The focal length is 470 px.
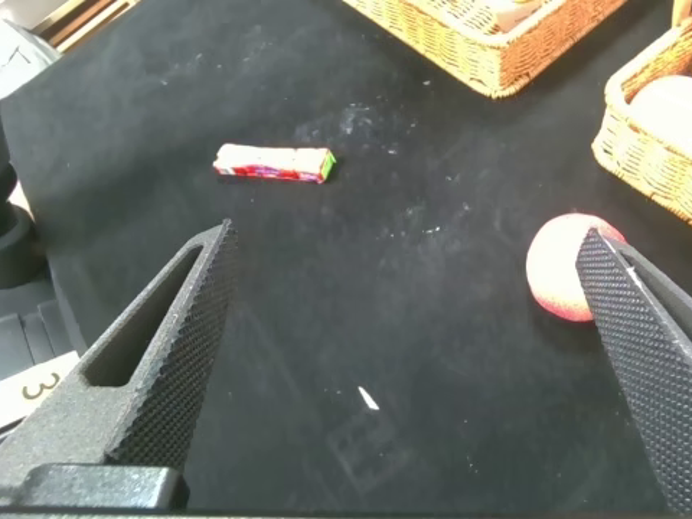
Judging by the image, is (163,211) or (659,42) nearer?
(659,42)

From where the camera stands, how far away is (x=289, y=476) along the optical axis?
35.0 cm

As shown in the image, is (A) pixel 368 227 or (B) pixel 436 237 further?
(A) pixel 368 227

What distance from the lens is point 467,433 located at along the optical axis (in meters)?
0.33

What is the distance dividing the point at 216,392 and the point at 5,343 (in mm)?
297

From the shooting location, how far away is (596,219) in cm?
30.0

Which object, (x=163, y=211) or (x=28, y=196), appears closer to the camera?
(x=163, y=211)

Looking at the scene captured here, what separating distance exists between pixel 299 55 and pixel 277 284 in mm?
299

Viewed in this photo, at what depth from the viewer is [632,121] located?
32.4 cm

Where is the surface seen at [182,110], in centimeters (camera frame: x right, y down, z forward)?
(-19.8, -18.1, 58.1)

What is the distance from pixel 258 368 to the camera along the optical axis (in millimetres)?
397

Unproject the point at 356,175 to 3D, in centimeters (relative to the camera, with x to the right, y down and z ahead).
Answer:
(1.1, -8.2, 45.8)

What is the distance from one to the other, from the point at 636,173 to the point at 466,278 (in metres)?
0.16

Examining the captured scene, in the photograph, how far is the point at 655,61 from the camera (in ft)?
1.12

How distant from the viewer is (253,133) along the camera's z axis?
52.7cm

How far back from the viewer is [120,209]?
535 mm

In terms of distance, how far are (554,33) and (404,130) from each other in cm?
16.1

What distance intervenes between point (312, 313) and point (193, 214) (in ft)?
0.61

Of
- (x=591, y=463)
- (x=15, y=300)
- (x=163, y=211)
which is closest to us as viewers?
(x=591, y=463)

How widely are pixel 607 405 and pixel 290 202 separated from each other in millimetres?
323

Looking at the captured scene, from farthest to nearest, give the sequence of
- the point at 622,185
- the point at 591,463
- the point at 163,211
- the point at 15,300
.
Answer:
the point at 15,300
the point at 163,211
the point at 622,185
the point at 591,463

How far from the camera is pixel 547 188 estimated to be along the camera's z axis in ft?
1.28

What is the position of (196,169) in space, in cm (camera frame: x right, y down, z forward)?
(-16.3, -9.9, 52.7)
